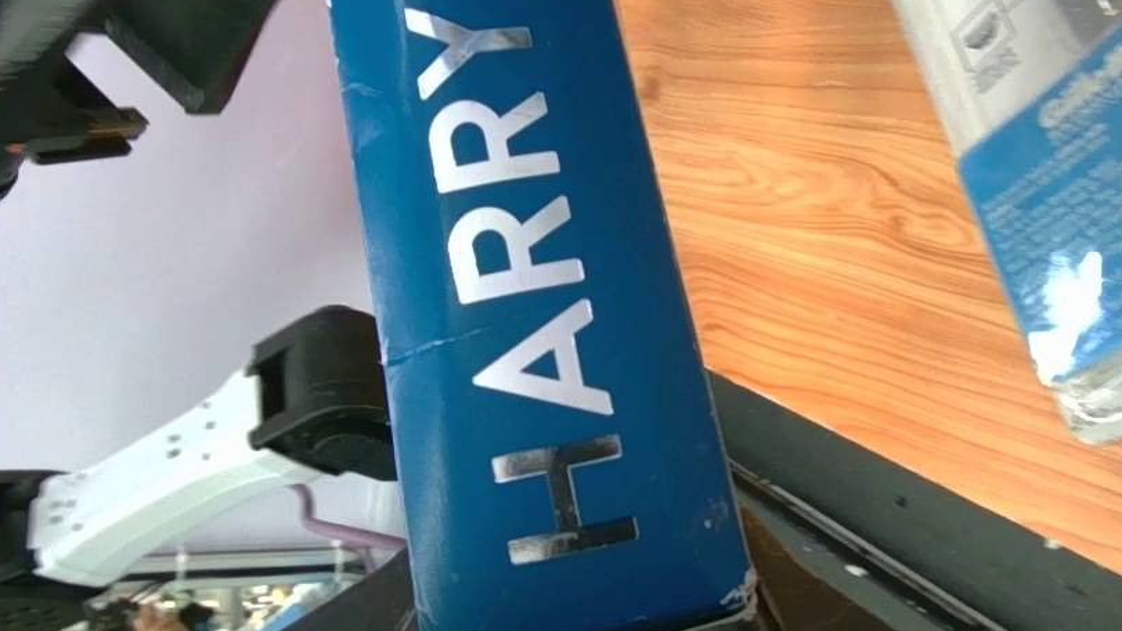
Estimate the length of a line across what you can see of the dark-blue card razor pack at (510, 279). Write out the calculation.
Physical span ≈ 3.4 cm
Endpoints: (375, 300), (674, 255)
Apparent span = √((674 − 375)² + (300 − 255)²) = 302 px
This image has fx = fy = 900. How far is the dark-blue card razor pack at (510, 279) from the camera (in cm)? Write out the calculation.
Depth = focal length × physical span ÷ apparent span = 900 × 3.4 ÷ 302 = 10.1 cm
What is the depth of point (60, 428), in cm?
73.4
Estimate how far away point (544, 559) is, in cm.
9.2
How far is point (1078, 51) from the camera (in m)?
0.231
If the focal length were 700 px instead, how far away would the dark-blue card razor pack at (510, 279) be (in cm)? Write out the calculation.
Depth = focal length × physical span ÷ apparent span = 700 × 3.4 ÷ 302 = 7.9 cm
